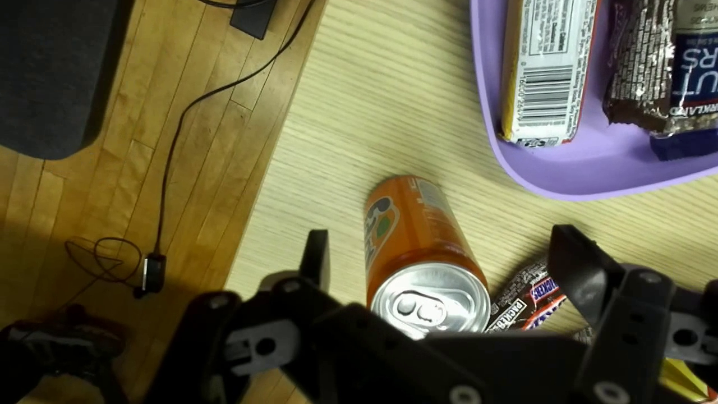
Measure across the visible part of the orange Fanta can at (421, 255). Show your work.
Physical size ≈ 5.1 cm
Endpoints: (365, 262), (471, 249)
Apparent size = √((471 - 365)² + (262 - 249)²) = 107 px
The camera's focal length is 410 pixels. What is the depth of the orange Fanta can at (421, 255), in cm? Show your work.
Depth = focal length · physical size / apparent size = 410 · 5.1 / 107 = 19.5 cm
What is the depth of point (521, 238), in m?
0.29
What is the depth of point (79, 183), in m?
1.06
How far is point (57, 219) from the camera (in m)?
1.10
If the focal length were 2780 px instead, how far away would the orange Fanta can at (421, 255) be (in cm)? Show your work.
Depth = focal length · physical size / apparent size = 2780 · 5.1 / 107 = 132.5 cm
